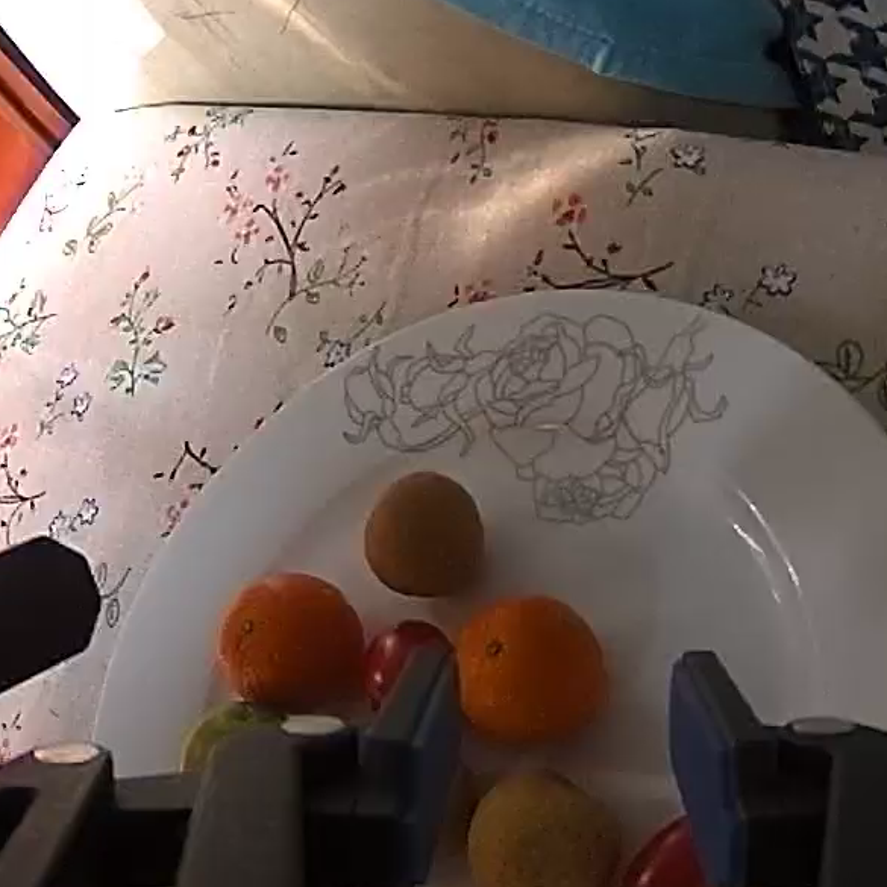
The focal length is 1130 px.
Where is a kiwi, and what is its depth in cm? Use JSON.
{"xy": [420, 525], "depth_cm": 23.7}
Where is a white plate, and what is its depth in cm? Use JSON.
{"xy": [657, 463], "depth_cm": 24.1}
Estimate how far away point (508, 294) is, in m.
0.292
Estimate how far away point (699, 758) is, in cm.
10.7
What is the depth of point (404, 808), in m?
0.095
